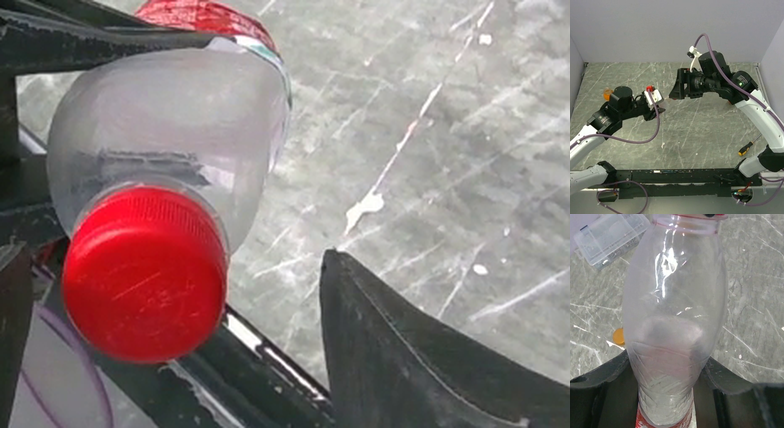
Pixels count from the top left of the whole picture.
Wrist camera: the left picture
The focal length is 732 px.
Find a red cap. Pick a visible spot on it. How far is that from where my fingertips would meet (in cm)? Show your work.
Where the fingertips would meet: pixel (172, 260), depth ~ 14.9 cm
Red cap: pixel (145, 273), depth ~ 13.6 cm
Forward = object depth - fingertip depth = 13.6 - 14.9 = -1.3 cm
Right of the fingertips ~ -0.5 cm
Down from the fingertips ~ 0.1 cm
Total distance = sqrt(forward**2 + right**2 + down**2) = sqrt((-1.3)**2 + (-0.5)**2 + 0.1**2) = 1.4 cm
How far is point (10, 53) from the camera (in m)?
0.198
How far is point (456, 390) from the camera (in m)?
0.076
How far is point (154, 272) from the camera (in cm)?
13.6
